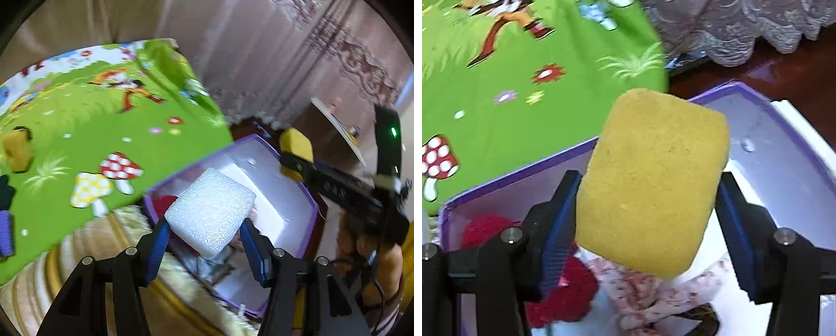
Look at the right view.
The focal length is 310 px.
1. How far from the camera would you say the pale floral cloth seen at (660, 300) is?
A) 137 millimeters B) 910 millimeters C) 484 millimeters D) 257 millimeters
D
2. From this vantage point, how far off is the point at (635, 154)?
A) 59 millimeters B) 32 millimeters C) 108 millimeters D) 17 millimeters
C
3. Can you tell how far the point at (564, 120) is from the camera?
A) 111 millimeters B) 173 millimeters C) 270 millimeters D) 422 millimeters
C
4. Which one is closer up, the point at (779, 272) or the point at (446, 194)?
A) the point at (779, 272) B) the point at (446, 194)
A
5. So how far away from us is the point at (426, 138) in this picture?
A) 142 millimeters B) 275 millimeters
B
